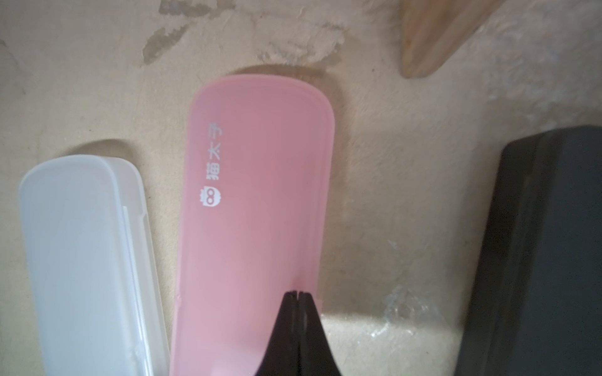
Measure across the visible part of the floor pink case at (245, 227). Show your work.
True size ≈ 8.0 cm
Endpoints: (180, 222), (322, 233)
Size in the image = √((322 − 180)² + (233 − 222)²) = 142 px
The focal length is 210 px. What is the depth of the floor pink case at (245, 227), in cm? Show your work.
Depth = focal length × true size ÷ size in the image = 210 × 8.0 ÷ 142 = 11.8 cm
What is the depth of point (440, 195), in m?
0.105
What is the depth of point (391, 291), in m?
0.111
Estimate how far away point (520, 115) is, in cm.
9.8
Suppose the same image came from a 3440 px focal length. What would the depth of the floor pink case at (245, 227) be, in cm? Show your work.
Depth = focal length × true size ÷ size in the image = 3440 × 8.0 ÷ 142 = 193.8 cm
